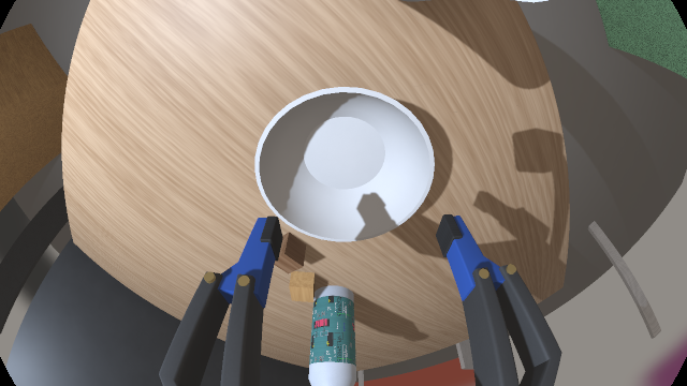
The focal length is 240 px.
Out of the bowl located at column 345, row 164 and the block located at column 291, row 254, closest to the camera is the bowl.
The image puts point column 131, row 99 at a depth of one hundred thirty-seven millimetres.
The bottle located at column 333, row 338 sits two hundred twenty-nine millimetres from the camera.
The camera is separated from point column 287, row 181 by one hundred seventy-three millimetres.
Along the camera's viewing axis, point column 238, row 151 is one hundred seventy-five millimetres out.
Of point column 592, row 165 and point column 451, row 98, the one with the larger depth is point column 592, row 165.
